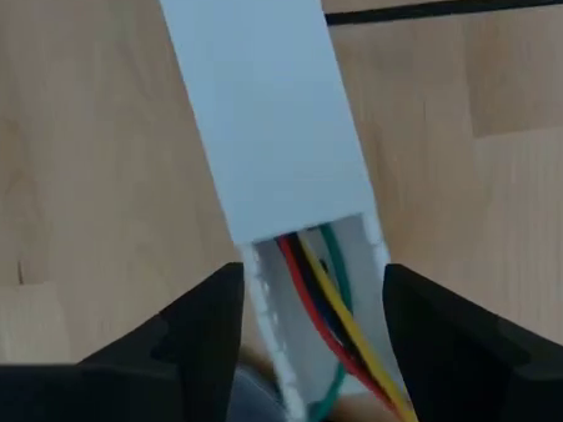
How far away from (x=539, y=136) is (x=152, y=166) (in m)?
0.177

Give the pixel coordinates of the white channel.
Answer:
(262, 130)

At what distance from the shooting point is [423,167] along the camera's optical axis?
0.593ft

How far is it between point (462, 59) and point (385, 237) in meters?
0.084

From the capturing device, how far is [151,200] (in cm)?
20.4

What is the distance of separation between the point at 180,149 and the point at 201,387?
0.490 ft

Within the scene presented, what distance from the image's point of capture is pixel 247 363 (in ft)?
0.666

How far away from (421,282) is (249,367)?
13.7 centimetres

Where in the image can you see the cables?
[330,312]

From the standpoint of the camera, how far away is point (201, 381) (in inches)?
2.63

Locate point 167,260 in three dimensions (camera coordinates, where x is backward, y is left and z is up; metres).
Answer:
(-0.206, 0.058, -0.025)

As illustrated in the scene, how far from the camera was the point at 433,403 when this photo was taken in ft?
0.257

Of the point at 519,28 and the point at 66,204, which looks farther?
the point at 66,204

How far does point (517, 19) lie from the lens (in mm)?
169

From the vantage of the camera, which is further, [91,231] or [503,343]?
[91,231]

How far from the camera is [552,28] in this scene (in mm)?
167

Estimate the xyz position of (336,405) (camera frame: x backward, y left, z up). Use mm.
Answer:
(-197, -27, -94)

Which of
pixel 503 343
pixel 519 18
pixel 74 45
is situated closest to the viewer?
pixel 503 343

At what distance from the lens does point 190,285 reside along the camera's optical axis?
0.205 metres
